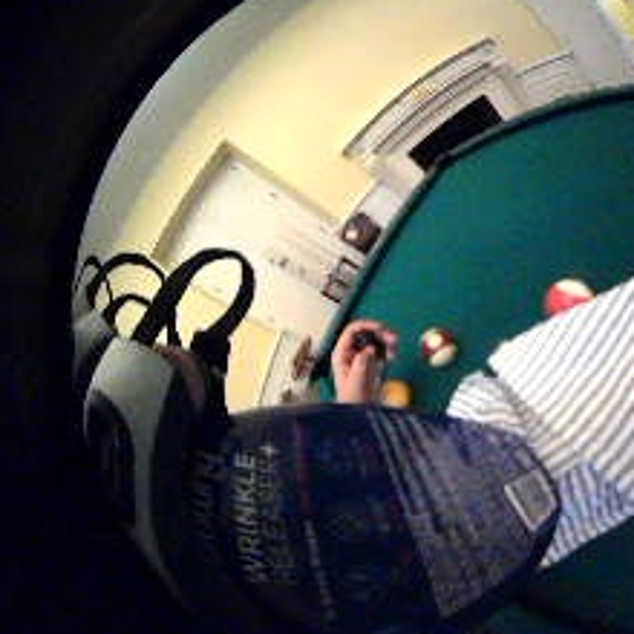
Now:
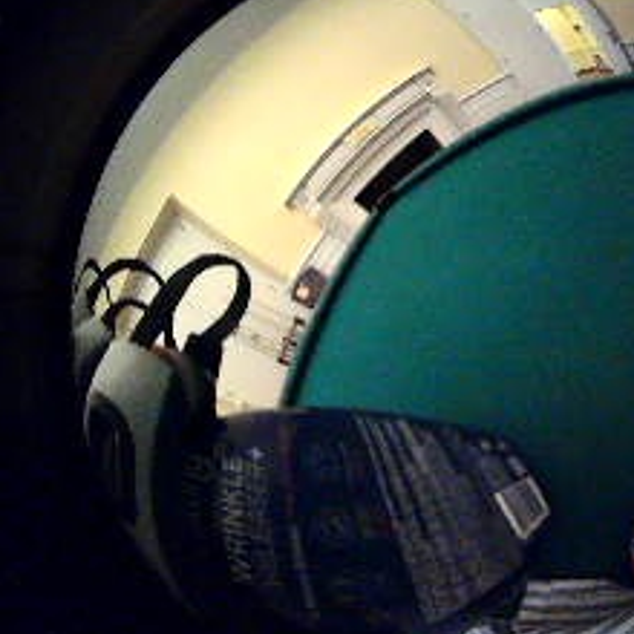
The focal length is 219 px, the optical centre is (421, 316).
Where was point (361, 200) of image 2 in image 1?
[416, 156]
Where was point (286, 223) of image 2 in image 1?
[341, 170]
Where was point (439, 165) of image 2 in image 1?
[490, 140]
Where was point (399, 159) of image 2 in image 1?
[456, 120]
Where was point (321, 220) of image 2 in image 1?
[375, 170]
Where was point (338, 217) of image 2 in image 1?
[392, 169]
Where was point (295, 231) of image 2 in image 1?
[349, 179]
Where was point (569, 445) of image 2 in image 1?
[531, 285]
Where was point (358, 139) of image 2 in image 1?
[416, 100]
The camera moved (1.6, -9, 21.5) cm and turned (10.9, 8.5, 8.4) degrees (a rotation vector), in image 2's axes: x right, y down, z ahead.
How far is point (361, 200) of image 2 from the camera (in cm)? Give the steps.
In image 1: (416, 156)
Lens distortion: too large to triangulate
Estimated depth ≈ 195.7 cm
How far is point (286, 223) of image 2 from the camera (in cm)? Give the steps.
In image 1: (341, 170)
Lens distortion: too large to triangulate
Estimated depth ≈ 214.4 cm
